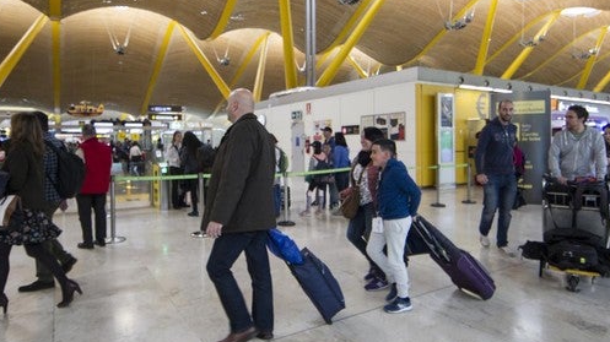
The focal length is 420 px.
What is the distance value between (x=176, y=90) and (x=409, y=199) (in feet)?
147

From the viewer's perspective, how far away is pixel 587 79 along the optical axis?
41.8 meters

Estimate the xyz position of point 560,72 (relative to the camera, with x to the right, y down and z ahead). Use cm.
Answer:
(2395, -925, 4004)

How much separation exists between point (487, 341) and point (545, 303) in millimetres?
969

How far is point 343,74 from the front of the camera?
1837 inches

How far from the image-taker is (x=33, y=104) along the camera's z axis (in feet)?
145

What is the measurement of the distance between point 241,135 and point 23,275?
340 cm

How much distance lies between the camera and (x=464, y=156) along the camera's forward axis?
12.8 m

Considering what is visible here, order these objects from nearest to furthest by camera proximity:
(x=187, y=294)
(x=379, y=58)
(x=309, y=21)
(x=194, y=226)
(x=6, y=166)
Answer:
(x=6, y=166) → (x=187, y=294) → (x=194, y=226) → (x=309, y=21) → (x=379, y=58)

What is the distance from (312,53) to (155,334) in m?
17.9

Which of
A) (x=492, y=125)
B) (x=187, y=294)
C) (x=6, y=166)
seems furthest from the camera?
(x=492, y=125)

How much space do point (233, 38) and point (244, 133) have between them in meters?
33.9

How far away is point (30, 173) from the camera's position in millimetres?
3193

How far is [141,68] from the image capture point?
37.9 meters

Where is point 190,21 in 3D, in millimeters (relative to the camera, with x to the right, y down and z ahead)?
(-6158, -8075, 22336)

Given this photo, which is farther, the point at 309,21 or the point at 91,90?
the point at 91,90

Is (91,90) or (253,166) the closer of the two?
(253,166)

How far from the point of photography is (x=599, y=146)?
4041mm

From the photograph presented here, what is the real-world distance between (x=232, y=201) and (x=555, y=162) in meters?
3.35

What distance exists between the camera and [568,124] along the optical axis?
4137mm

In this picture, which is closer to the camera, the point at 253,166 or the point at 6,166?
the point at 253,166

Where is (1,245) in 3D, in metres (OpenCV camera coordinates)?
(-2.32, 0.57, 3.18)

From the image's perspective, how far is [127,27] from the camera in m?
30.9
